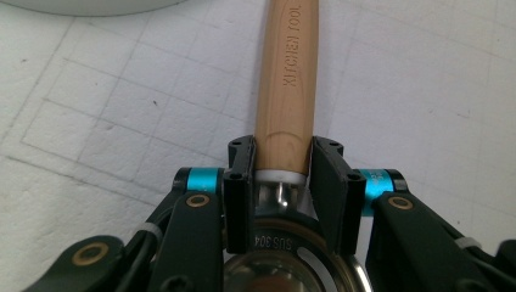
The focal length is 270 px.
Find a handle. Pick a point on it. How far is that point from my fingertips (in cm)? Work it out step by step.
Where the fingertips would meet: pixel (280, 163), depth ~ 11.4 cm
Handle: pixel (286, 85), depth ~ 8.9 cm
Forward = object depth - fingertip depth = 8.9 - 11.4 = -2.5 cm
Right of the fingertips ~ 0.0 cm
Down from the fingertips ~ -2.8 cm
Straight-line distance = sqrt(forward**2 + right**2 + down**2) = sqrt((-2.5)**2 + 0.0**2 + (-2.8)**2) = 3.8 cm
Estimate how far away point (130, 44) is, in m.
0.119
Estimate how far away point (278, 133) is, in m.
0.087
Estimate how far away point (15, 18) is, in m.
0.117
